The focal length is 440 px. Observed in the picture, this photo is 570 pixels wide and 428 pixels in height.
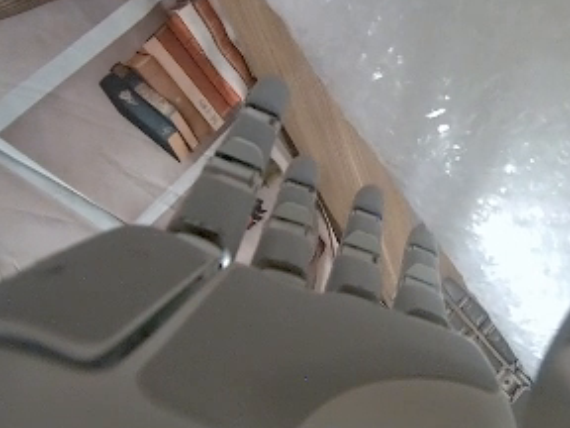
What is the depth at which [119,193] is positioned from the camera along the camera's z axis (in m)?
0.57

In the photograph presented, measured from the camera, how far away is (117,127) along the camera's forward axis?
537 millimetres

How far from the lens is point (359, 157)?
519 mm

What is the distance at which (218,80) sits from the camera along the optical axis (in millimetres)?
575

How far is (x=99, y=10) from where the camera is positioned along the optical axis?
0.48 meters

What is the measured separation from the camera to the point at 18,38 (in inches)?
18.15

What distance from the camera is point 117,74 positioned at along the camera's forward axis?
512 millimetres

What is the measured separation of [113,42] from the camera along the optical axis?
0.50 metres

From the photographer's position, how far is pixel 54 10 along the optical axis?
1.520ft
